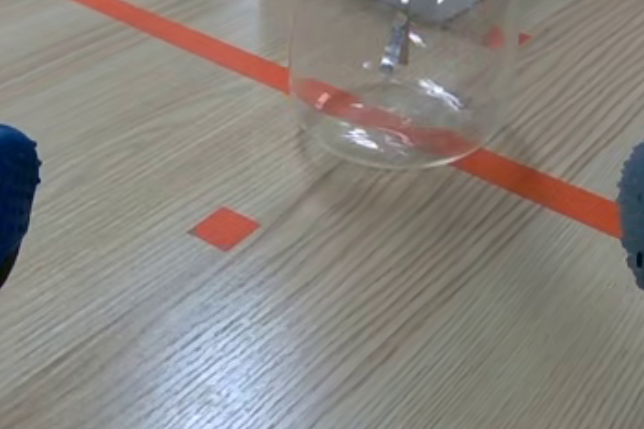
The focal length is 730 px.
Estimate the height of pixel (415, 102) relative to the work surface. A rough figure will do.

Around 4 centimeters

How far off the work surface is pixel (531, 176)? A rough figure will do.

Around 0 centimeters

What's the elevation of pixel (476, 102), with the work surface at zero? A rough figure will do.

Around 3 centimeters

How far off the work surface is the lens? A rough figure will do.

Around 18 centimeters

